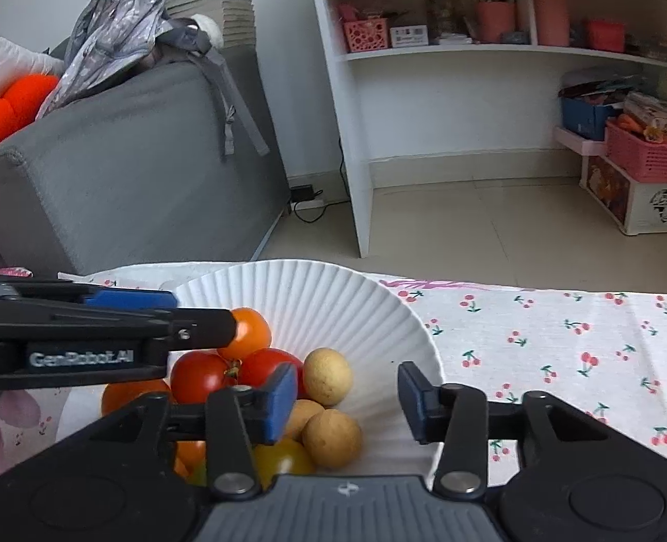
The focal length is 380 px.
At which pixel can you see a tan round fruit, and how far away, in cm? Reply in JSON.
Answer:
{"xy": [328, 376], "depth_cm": 17.6}

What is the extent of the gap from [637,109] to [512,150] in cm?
47.0

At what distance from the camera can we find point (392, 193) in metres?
1.170

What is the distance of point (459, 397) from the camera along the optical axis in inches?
3.59

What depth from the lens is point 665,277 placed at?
635 millimetres

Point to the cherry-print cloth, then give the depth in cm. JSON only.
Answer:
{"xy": [608, 344], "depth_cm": 19.1}

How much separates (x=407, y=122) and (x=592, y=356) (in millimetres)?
1043

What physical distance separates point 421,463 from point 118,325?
0.117 m

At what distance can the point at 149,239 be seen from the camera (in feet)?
1.726

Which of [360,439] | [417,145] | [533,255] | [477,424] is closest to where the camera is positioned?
[477,424]

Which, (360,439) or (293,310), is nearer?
(360,439)

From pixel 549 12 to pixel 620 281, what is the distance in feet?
2.219

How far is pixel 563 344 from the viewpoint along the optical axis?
0.201 m

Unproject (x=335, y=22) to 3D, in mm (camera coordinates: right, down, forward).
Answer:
(-1, -528, 695)

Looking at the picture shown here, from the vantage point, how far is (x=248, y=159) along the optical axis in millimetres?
865

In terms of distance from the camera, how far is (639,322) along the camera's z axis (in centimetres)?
19.4

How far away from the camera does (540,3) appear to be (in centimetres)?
67.4

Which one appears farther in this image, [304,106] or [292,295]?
[304,106]

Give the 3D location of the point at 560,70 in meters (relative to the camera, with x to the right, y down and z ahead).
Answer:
(0.680, -0.617, 0.898)
